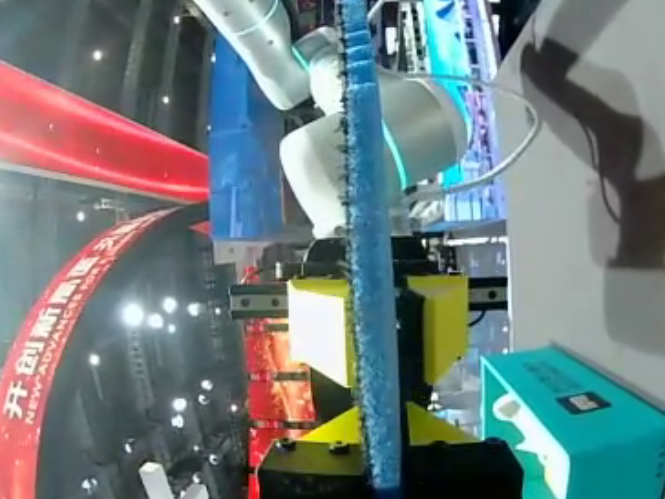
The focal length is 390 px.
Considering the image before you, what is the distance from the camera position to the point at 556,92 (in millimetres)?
505

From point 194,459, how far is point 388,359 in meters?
7.39

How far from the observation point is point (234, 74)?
246.3 centimetres

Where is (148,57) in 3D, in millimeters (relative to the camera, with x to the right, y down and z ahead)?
(-2979, -2916, 4993)

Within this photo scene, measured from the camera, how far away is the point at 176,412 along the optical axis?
581.5 cm

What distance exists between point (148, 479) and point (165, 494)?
330 mm

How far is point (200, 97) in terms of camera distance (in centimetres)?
617.5

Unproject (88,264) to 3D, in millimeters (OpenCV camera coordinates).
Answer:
(-3144, 147, 4221)

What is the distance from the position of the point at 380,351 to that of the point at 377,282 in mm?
14

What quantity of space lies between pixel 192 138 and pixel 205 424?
4.99 metres

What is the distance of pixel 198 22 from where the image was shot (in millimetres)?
5852

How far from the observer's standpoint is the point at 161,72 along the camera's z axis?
5286mm

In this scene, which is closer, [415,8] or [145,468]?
[415,8]

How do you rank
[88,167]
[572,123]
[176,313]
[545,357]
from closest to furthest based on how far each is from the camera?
[572,123] < [545,357] < [88,167] < [176,313]

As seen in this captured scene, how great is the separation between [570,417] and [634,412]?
7.6cm

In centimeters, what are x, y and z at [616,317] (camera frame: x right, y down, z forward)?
(35.1, 8.4, 38.4)

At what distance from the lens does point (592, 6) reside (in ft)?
1.12

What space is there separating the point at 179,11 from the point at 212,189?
508.0 cm

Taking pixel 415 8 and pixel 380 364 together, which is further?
pixel 415 8

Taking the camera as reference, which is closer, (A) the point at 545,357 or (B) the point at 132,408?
(A) the point at 545,357

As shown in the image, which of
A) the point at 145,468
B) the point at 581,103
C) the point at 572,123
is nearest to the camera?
the point at 581,103

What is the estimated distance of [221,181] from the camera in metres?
2.46

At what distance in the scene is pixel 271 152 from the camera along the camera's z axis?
8.271ft
